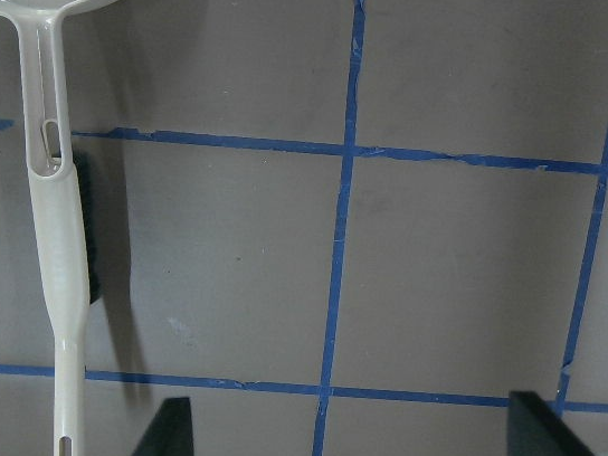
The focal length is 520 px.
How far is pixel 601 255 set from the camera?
0.49 metres

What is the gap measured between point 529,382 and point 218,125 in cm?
39.2

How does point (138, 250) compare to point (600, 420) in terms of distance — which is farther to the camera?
point (600, 420)

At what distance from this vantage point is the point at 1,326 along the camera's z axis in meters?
0.51

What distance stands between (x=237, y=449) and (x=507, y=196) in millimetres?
365

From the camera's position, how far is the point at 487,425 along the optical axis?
0.53 meters

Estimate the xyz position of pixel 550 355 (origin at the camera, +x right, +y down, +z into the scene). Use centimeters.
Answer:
(24.2, 12.6, 51.1)

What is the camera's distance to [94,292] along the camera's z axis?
0.50m

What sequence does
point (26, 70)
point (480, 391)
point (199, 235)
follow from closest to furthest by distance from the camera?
point (26, 70), point (199, 235), point (480, 391)

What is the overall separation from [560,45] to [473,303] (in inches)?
9.65

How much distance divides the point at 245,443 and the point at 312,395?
86 millimetres

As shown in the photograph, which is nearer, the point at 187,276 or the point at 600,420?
the point at 187,276

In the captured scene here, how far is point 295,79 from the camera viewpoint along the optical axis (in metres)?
0.46

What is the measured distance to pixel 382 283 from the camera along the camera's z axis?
495 mm

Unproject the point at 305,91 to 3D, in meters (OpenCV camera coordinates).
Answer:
(0.001, -0.121, 0.457)

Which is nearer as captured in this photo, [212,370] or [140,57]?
[140,57]

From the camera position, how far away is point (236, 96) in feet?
1.51

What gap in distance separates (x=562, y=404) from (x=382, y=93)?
0.36 meters

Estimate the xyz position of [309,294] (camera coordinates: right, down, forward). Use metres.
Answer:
(0.005, 0.064, 0.498)

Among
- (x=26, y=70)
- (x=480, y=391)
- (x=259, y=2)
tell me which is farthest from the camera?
(x=480, y=391)

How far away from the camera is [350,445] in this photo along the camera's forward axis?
53.2 cm

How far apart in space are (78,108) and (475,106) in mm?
353

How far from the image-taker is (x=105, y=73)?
1.495 feet
